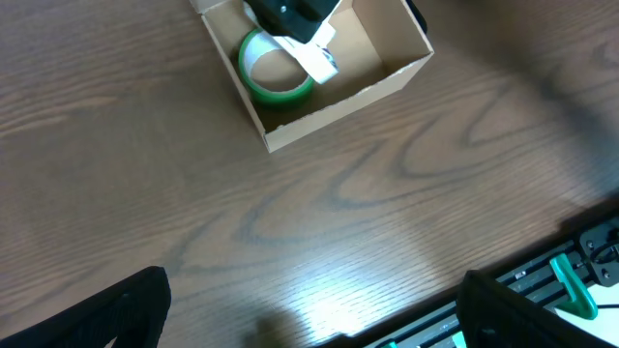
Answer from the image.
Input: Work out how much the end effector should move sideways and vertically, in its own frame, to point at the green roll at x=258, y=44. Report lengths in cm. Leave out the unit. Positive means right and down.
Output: -6, -5
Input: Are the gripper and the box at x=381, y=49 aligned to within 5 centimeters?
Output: nope
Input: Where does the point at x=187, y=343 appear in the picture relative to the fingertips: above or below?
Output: below
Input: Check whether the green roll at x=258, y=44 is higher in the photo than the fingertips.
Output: yep
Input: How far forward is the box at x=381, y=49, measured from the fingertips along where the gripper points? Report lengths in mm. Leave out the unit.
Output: 360
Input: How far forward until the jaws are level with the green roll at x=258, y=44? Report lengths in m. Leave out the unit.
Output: 0.33
